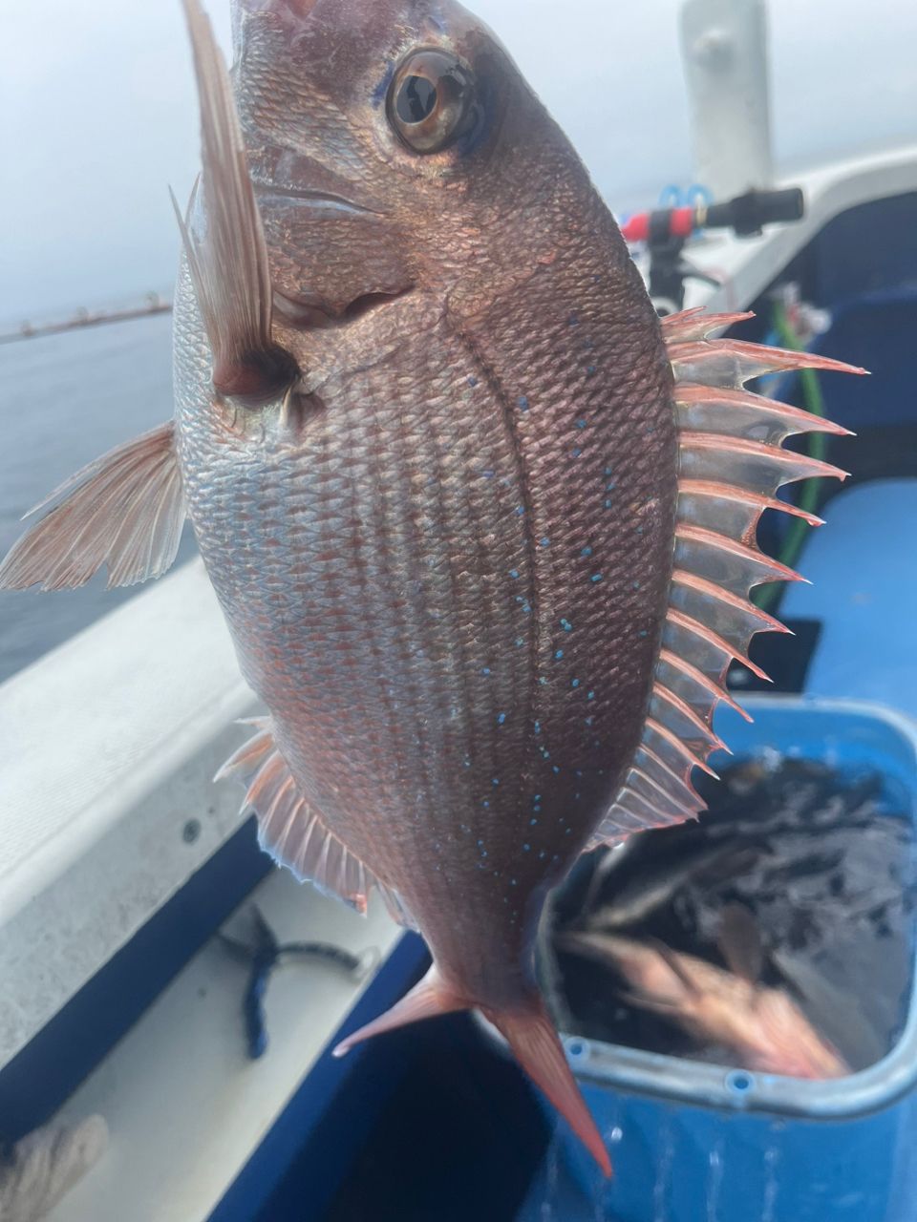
Say the depth of the fish near (715, 1006). 76.1 cm
